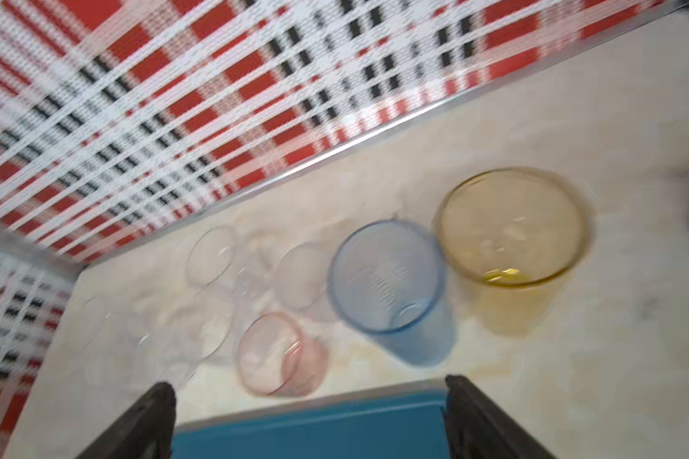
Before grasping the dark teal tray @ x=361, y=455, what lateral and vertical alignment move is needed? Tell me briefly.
About 4.9cm to the right and 21.7cm down.
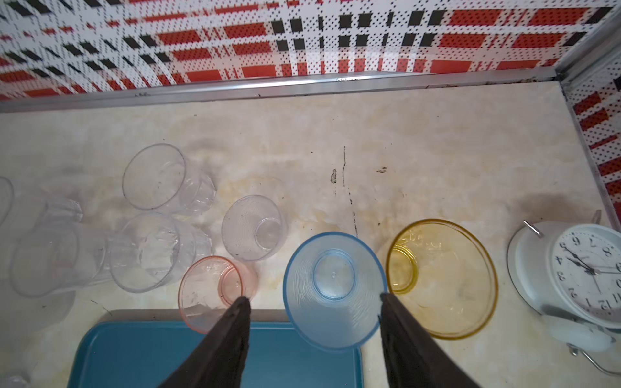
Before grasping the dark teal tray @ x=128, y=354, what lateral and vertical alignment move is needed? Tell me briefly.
About 25.4cm to the left and 23.3cm down.
